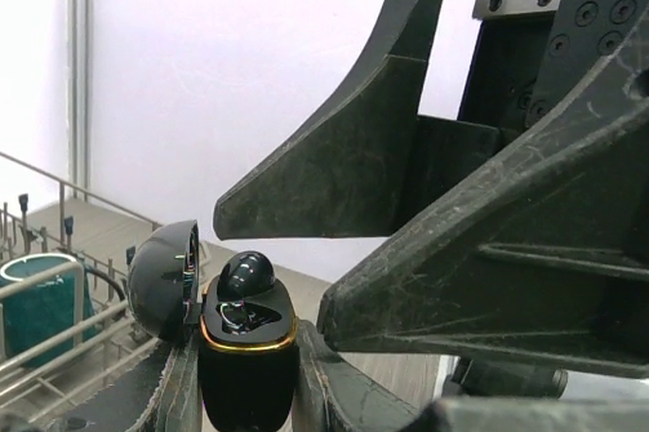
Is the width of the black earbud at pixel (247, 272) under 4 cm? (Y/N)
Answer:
Y
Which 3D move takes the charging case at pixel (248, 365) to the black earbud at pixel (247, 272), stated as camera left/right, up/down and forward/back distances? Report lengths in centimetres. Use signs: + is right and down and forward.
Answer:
[-0.1, -2.0, 2.1]
